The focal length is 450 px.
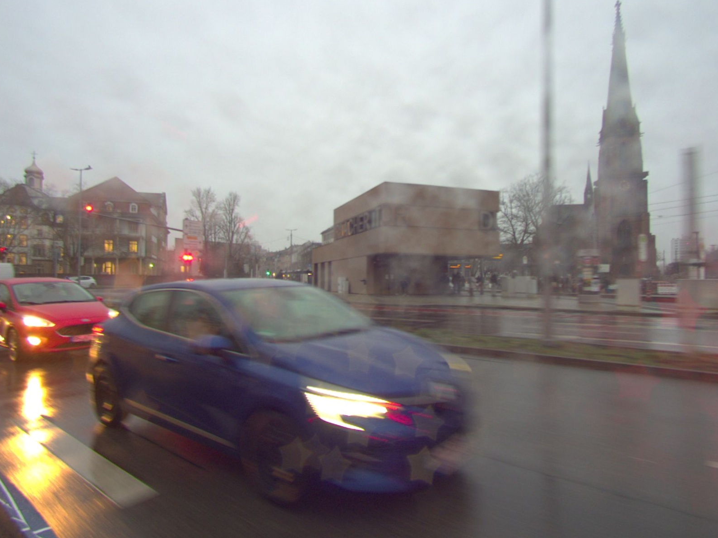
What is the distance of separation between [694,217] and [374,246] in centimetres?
2493

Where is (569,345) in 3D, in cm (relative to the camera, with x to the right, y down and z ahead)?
(403, 142, 860)

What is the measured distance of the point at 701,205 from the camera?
21.6 ft

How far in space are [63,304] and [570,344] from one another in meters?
9.61

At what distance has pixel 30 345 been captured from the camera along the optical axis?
770 centimetres

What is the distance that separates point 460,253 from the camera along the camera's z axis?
1244 inches

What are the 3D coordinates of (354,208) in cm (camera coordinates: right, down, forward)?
(-39, -475, 3622)

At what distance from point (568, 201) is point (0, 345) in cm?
8312

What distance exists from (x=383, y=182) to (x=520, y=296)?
11.8 metres

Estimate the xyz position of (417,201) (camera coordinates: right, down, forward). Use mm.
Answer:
(4010, -4487, 30649)

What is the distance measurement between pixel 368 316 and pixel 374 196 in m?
28.1

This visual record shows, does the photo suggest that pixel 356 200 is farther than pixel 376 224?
Yes

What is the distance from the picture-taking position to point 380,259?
3359 centimetres

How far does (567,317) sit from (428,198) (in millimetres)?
16533

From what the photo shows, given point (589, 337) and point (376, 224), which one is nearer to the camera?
point (589, 337)

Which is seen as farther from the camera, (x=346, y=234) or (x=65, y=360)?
(x=346, y=234)

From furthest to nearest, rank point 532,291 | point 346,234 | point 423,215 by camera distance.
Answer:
point 346,234 > point 423,215 > point 532,291

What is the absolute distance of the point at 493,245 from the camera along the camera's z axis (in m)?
32.5

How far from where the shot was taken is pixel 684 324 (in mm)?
17099

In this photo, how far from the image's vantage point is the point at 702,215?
6992 mm

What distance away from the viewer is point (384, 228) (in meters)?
29.8

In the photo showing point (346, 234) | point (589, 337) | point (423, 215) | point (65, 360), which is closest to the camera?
point (65, 360)

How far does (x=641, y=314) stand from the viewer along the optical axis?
1647 cm
